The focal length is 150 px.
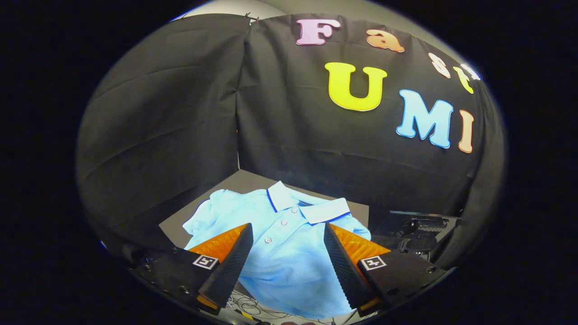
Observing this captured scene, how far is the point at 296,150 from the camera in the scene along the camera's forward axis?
32.53 inches

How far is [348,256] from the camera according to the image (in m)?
0.079

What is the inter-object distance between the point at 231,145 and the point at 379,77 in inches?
36.23

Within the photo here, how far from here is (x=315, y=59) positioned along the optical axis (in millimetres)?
565

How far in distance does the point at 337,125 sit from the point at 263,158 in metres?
0.469

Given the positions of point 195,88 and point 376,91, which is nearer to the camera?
point 195,88

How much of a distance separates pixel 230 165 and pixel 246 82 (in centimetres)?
55.4

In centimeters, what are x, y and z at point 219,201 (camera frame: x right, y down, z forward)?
(-14.8, 7.6, 26.7)

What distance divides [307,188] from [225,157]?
54.1 centimetres

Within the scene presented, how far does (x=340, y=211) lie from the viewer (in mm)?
258

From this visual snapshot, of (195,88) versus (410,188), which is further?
(410,188)

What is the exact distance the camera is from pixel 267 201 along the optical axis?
28.4 centimetres

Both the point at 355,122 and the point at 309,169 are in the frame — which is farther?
the point at 309,169

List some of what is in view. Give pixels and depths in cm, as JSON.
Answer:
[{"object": "light blue polo shirt", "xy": [280, 239], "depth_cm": 19.4}, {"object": "dark board", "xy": [253, 180], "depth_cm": 40.6}]

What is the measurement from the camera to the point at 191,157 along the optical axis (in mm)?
615

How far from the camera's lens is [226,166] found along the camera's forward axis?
792mm

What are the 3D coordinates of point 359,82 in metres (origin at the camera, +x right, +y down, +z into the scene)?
(0.342, -0.512, 0.583)

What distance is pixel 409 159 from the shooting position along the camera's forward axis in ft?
2.040
